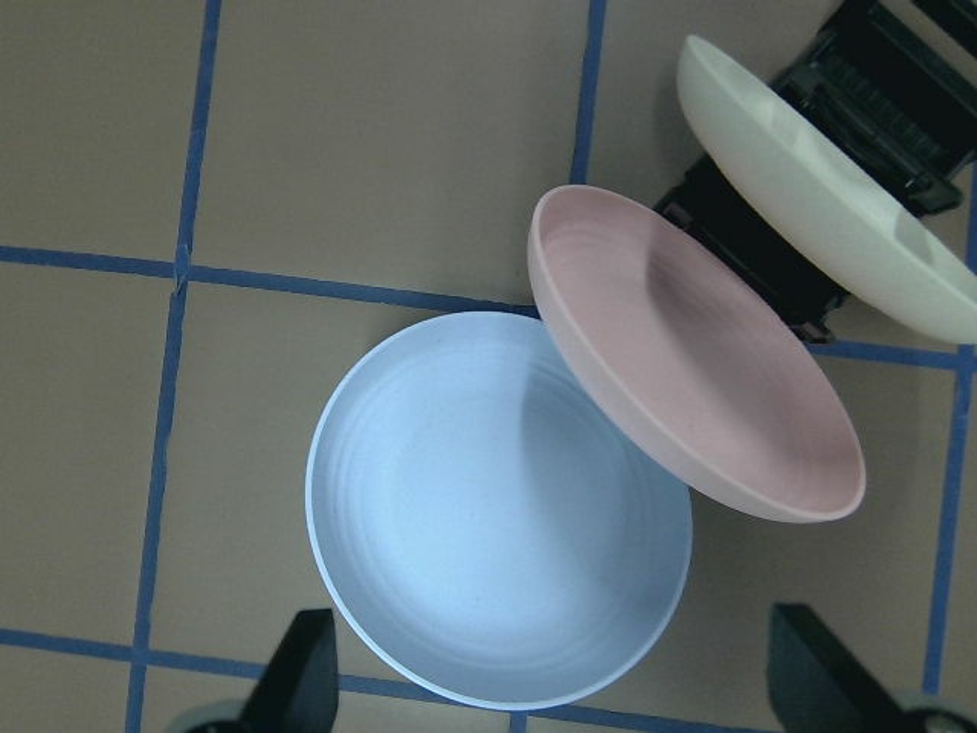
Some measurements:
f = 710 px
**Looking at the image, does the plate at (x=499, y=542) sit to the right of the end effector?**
No

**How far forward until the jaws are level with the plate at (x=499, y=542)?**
For the fingertips to be even with the plate at (x=499, y=542), the arm must advance 22.3 centimetres.

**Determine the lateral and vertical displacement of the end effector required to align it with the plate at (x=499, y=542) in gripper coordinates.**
The sideways and vertical offset from the gripper's axis to the plate at (x=499, y=542) is 1.0 centimetres to the left and 6.3 centimetres down.

